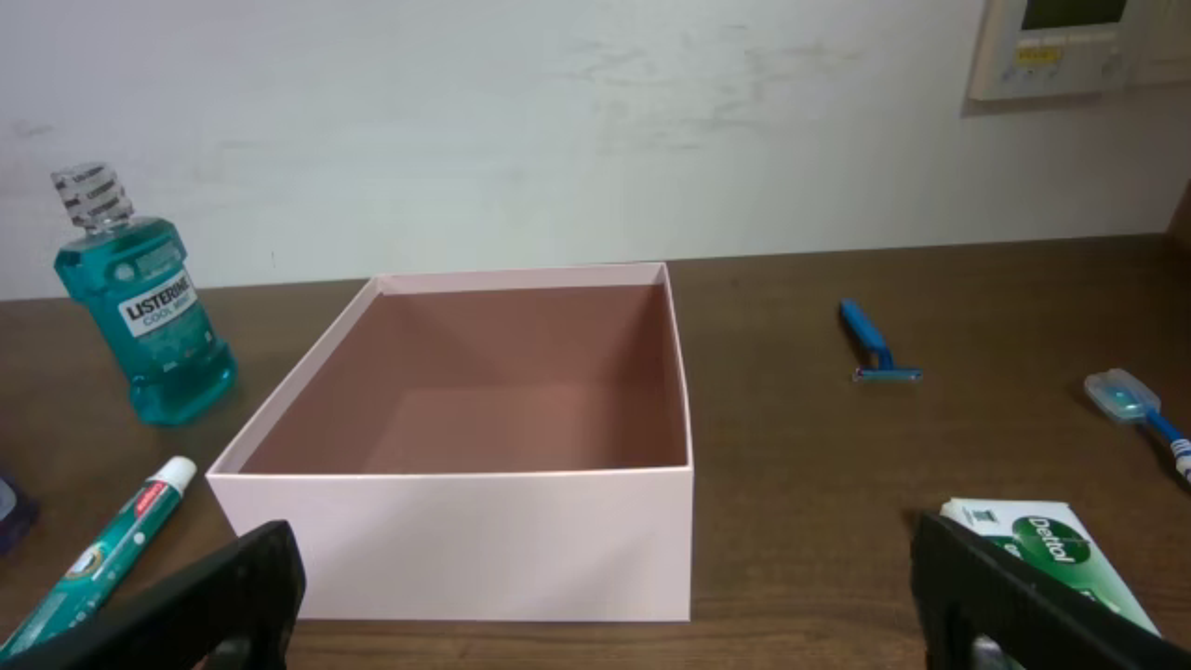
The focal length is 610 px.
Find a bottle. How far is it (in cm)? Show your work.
Location: (121, 270)
Endpoints: (70, 168), (204, 409)
Size in the image = √((204 − 70)² + (409 − 168)²) = 276 px
Real size ≈ 17.8 cm
Distance = focal length × real size / size in the image = 610 × 17.8 / 276 = 39.3 cm
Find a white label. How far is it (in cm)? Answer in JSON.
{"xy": [159, 306], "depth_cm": 40.2}
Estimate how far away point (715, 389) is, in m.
0.421
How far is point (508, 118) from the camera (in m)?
0.560
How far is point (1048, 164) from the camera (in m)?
0.572
